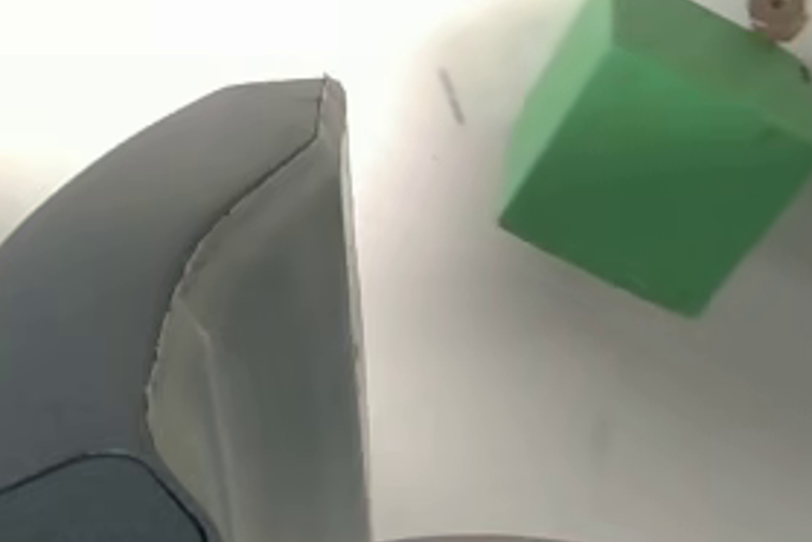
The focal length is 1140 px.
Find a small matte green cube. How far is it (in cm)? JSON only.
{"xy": [670, 129], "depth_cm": 18.4}
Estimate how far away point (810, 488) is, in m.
0.264
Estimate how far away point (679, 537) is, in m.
0.280
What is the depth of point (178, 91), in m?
0.246
